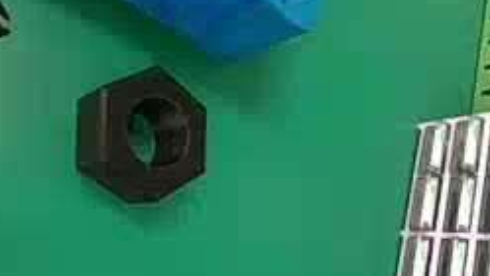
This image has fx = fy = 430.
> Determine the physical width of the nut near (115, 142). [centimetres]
That'd be about 9.2 centimetres.
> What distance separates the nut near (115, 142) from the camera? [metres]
Approximately 0.278 metres.
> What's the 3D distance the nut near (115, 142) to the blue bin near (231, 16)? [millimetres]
Close to 135 millimetres.
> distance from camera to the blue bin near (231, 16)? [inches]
12.7 inches, roughly.
